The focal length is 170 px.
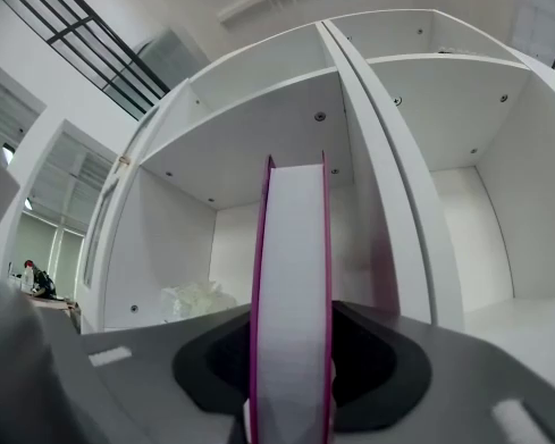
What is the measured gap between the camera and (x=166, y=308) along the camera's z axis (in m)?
0.28

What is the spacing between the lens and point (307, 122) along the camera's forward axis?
0.711ft

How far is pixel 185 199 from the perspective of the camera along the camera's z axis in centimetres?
40.9

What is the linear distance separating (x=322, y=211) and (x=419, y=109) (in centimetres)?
23.9

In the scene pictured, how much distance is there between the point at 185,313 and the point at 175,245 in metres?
0.16

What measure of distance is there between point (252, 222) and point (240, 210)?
59 mm

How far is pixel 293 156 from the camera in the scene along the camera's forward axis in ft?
0.93

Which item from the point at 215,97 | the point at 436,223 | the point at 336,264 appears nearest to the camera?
the point at 436,223

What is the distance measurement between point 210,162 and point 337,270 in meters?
0.31

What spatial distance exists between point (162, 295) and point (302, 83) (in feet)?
1.37

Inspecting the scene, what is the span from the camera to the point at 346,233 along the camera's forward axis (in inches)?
12.40

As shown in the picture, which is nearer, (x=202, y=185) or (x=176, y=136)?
(x=176, y=136)

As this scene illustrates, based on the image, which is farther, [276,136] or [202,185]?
[202,185]

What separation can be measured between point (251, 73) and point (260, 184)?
1.105 ft

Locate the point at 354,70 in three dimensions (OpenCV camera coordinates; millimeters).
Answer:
(79, -168, 140)

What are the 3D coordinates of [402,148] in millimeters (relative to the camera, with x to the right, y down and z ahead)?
(79, -49, 88)

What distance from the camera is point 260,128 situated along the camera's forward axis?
0.23 m

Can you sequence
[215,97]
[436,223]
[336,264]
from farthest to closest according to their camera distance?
[215,97] > [336,264] > [436,223]

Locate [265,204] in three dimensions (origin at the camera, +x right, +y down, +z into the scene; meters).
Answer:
(-0.007, -0.009, 0.089)

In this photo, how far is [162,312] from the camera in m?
0.29

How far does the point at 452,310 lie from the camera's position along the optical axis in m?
0.05

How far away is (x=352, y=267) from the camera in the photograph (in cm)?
28.9
